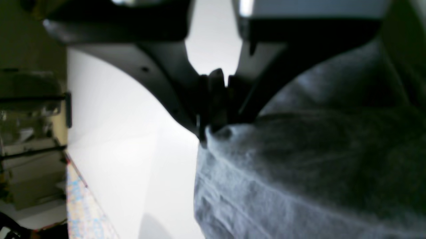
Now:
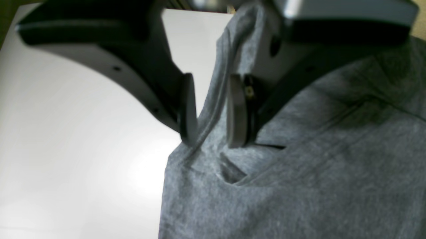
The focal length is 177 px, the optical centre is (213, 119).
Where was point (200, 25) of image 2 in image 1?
out of view
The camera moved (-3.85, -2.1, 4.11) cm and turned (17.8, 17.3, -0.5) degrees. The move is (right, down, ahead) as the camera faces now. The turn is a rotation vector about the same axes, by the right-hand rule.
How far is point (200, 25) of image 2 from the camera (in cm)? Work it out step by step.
Same point in image 1: out of view, so can't triangulate
Depth: about 24.1 cm
